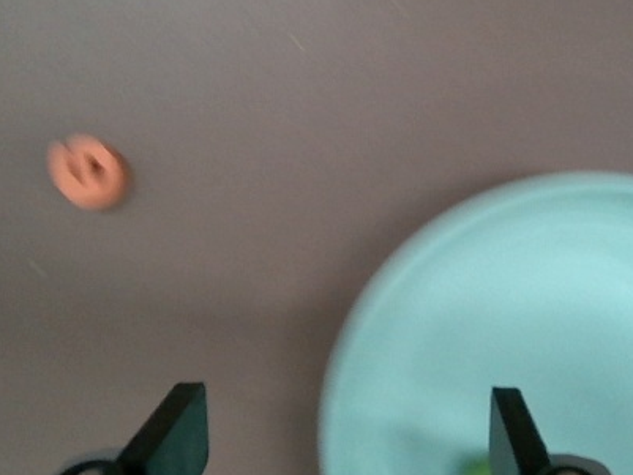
Q: Does the plate located at (625, 313) sit on the left-hand side of the gripper in this picture?
1) No
2) Yes
A: 1
Q: In the direction the fingers point, how far is the plate located at (625, 313) ahead of the jaws?
1) 44 mm
2) 78 mm
A: 2
